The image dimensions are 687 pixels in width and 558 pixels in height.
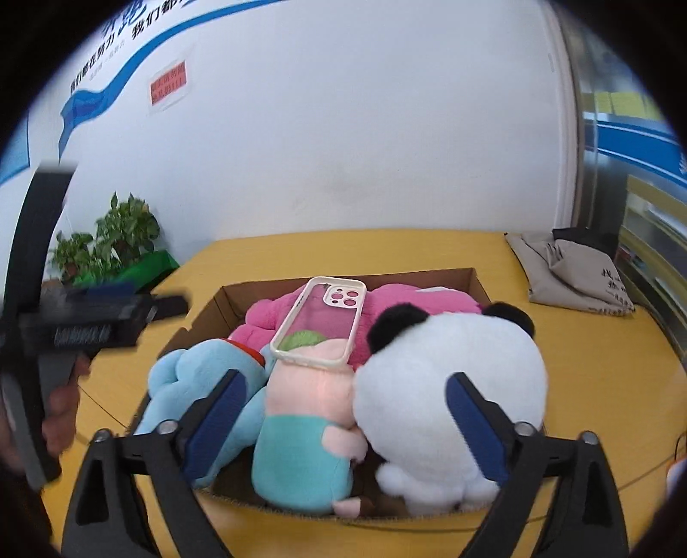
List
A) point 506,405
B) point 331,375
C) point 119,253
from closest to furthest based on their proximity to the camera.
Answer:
1. point 506,405
2. point 331,375
3. point 119,253

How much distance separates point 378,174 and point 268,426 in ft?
2.426

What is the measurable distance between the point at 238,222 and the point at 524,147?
3.393ft

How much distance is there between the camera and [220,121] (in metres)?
0.709

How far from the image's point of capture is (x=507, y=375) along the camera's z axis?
0.142 m

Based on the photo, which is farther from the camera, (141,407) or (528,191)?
(528,191)

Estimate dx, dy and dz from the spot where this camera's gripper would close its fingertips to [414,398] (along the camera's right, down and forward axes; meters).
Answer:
(0.043, 0.028, 0.025)

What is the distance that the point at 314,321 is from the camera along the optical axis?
0.294m

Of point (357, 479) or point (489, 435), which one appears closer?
point (489, 435)

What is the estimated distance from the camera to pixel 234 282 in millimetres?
654

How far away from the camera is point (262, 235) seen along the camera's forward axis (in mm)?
943

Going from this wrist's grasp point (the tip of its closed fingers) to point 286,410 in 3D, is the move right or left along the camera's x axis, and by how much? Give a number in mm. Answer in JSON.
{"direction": "left", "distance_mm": 52}

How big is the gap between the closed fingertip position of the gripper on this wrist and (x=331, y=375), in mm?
98

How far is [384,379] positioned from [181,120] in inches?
44.68

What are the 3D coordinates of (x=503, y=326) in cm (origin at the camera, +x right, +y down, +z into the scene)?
(11.8, 2.2, 17.2)

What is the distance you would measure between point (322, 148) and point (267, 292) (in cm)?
52.5

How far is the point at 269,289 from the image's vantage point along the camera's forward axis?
45.6 centimetres

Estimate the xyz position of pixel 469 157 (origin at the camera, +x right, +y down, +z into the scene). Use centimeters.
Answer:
(36.6, -41.2, 64.2)

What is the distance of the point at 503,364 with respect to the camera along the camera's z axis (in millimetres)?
146

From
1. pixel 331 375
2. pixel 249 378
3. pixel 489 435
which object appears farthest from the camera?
pixel 249 378

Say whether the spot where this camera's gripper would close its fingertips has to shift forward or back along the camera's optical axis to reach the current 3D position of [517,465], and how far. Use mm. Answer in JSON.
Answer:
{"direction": "back", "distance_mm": 80}

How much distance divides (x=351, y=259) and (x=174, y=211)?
0.878 m

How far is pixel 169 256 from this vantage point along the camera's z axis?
1.103 m

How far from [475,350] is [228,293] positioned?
16.60 inches

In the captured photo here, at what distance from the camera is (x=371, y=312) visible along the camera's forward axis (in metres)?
0.313

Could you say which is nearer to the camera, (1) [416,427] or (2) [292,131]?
(1) [416,427]

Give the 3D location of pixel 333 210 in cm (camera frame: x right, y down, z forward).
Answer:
(-3.8, -28.3, 83.5)
